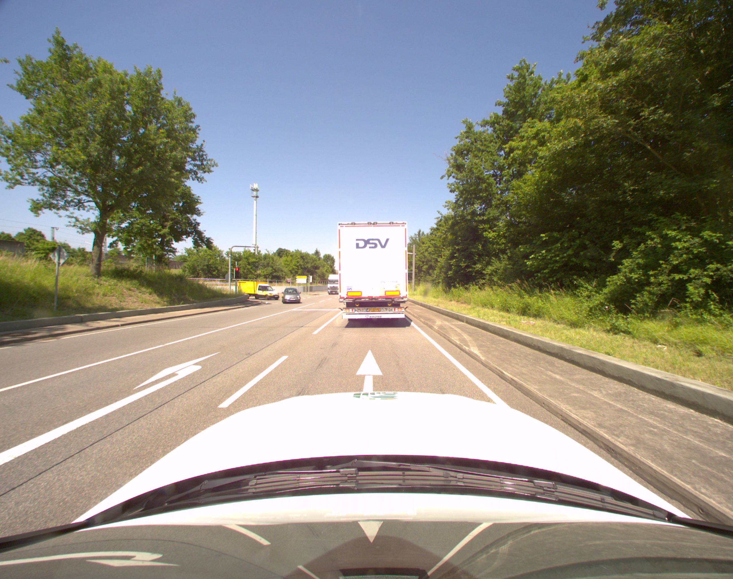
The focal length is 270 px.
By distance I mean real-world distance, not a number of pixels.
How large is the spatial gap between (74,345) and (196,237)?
2332 centimetres

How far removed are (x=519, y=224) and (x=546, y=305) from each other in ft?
21.8

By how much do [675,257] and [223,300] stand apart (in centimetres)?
2342

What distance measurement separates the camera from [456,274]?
19.5m

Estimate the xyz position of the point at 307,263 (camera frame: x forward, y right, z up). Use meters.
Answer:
(77.93, -18.10, 6.92)

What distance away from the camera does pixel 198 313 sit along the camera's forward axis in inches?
621

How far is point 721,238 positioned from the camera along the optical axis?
5.11 m

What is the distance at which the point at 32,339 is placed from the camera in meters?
8.03

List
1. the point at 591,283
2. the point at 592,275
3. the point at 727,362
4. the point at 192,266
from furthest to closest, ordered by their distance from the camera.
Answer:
the point at 192,266, the point at 592,275, the point at 591,283, the point at 727,362

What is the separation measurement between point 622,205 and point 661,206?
5.48ft

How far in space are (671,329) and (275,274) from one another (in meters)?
62.5

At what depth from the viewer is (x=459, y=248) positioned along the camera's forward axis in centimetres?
1904

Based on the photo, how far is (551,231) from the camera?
11298 millimetres

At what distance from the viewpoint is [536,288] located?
11.5 m

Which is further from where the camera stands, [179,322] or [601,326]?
[179,322]

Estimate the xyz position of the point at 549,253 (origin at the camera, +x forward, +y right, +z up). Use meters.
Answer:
(9.72, 6.29, 1.20)

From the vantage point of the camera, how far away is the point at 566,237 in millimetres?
9517

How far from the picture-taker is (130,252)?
2707 centimetres

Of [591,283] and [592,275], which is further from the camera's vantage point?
[592,275]

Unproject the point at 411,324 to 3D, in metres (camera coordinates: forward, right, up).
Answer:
(11.44, 1.65, -1.49)

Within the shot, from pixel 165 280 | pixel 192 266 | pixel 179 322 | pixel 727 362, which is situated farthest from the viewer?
pixel 192 266

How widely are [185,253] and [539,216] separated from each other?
6182 centimetres
